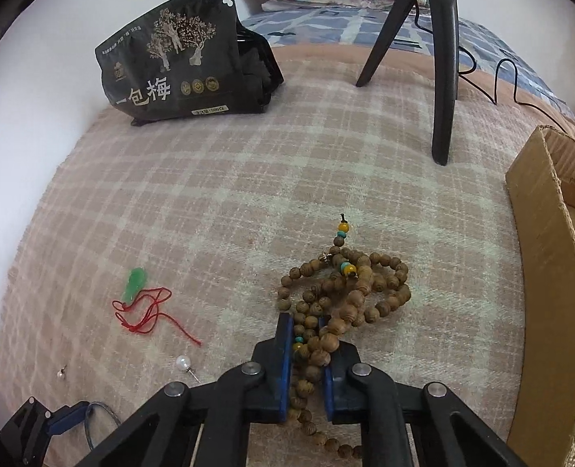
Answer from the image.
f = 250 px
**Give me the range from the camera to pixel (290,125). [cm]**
20.7 cm

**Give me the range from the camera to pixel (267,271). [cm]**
14.2 cm

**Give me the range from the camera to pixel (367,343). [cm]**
11.2 cm

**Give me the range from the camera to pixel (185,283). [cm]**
14.9 cm

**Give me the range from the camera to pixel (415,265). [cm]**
12.7 cm

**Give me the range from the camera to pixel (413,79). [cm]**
23.1 cm

